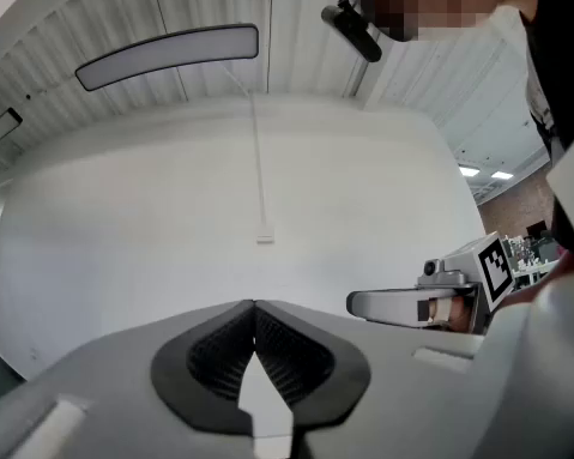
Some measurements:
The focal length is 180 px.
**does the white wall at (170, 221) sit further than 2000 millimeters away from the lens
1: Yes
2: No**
2: No

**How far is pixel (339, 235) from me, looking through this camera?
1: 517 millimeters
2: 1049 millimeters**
2: 1049 millimeters

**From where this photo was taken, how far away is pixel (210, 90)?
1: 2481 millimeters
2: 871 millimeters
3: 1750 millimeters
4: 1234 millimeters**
4: 1234 millimeters

